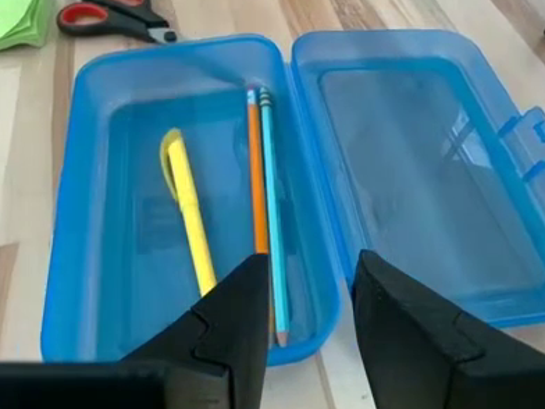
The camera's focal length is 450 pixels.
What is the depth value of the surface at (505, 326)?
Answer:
About 21.6 centimeters.
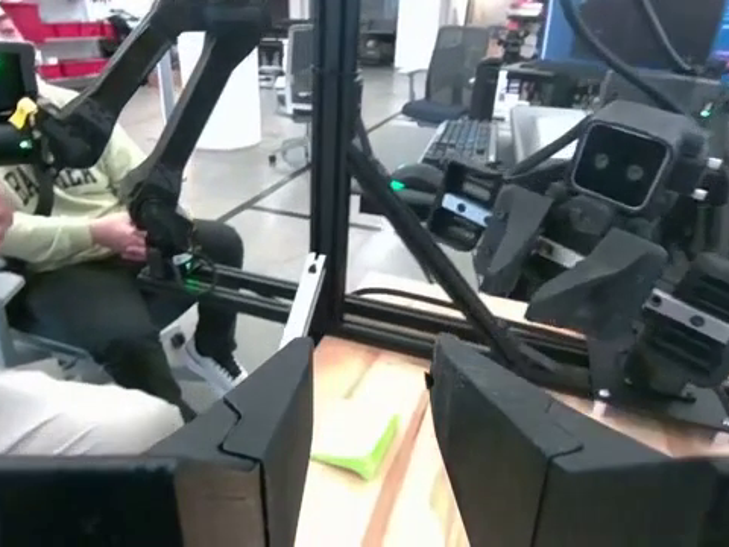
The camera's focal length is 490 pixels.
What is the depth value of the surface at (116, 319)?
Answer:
About 111.1 centimeters.
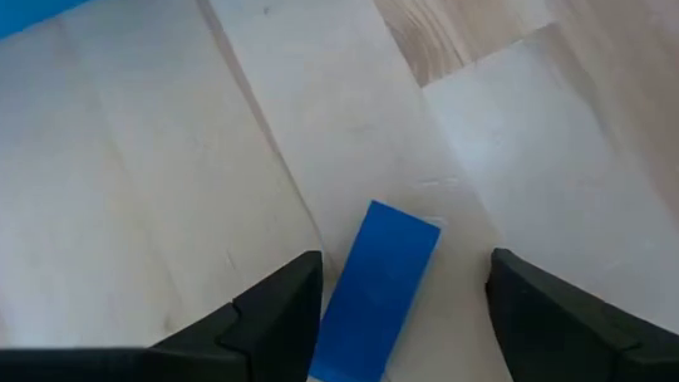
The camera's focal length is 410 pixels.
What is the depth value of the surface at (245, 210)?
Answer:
About 11.6 centimeters.
